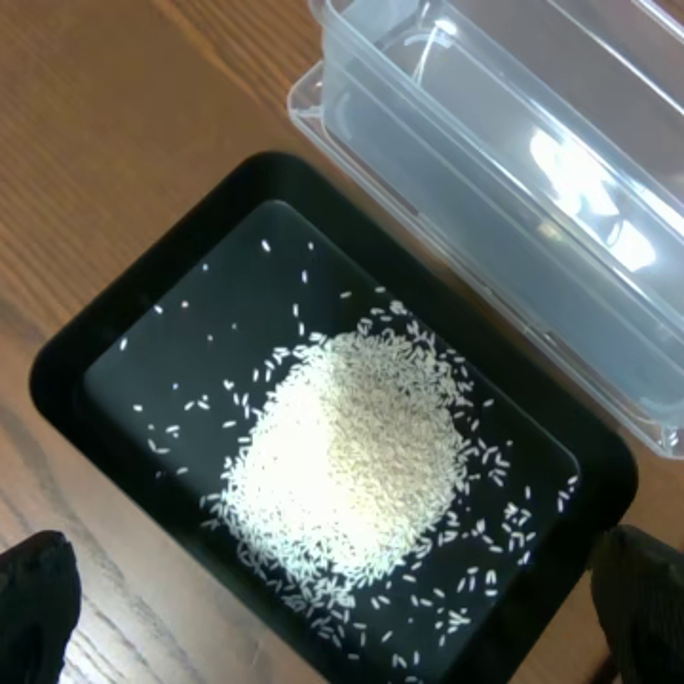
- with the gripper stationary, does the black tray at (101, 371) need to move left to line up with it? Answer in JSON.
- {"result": false}
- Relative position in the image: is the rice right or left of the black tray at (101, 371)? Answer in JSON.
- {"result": "right"}
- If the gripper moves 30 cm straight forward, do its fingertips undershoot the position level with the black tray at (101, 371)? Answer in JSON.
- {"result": false}
